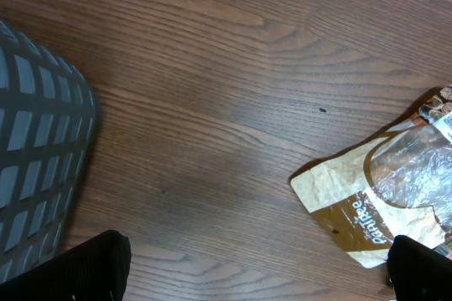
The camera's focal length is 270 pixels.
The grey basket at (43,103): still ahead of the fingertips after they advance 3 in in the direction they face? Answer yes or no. Yes.
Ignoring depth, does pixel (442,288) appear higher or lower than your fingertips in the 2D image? Lower.
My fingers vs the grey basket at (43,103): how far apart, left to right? 14.3 cm to the left.
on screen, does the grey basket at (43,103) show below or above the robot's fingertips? Above.
